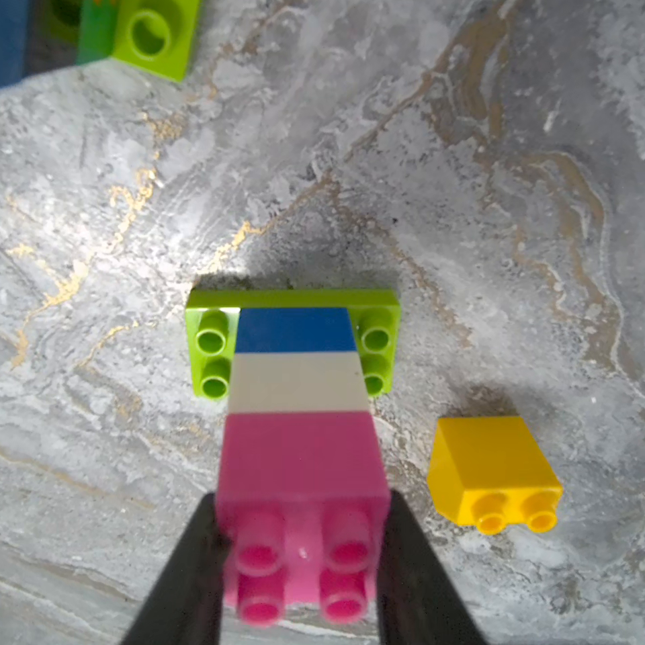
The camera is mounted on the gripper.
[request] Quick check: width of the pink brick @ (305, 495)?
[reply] 2.9 cm
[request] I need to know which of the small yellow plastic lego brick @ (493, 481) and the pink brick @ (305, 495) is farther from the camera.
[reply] the small yellow plastic lego brick
